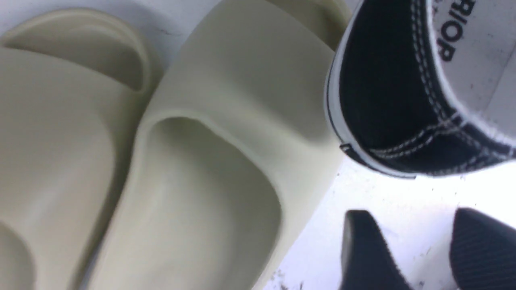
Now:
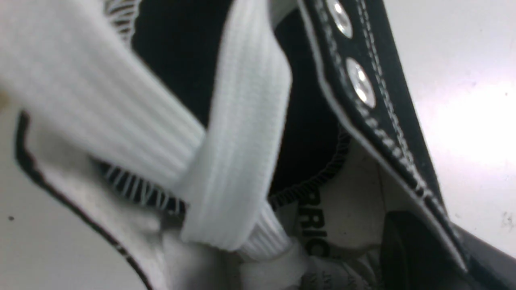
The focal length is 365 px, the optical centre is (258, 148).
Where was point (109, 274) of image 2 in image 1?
out of view
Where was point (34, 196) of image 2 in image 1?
out of view
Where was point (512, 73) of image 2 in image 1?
out of view
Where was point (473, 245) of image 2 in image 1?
on the gripper
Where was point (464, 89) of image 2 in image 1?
out of view
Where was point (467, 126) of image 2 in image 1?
out of view
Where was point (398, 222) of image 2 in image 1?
on the gripper
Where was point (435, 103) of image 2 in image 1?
out of view
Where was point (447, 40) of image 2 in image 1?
out of view
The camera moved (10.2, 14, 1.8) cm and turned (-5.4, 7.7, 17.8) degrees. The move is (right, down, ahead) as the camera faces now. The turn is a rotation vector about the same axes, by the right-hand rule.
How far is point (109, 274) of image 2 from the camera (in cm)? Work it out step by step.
Match in image 1: out of view, so can't triangulate
Estimated depth: about 22.3 cm
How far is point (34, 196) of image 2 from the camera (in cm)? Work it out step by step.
Match in image 1: out of view, so can't triangulate
Estimated depth: about 21.6 cm
